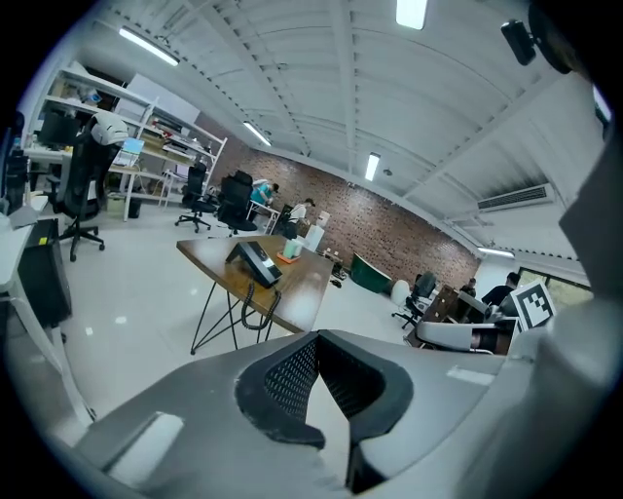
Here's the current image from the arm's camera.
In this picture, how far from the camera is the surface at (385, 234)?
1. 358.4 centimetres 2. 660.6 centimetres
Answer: 1
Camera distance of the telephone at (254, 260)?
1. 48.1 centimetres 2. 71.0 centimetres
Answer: 1
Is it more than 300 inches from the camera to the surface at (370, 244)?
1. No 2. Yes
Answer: 1
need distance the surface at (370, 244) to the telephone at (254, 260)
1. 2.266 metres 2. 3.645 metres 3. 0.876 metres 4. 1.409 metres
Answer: 2
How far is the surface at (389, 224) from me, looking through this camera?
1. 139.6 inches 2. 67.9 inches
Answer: 1
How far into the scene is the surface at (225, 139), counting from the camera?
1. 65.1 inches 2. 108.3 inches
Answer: 2
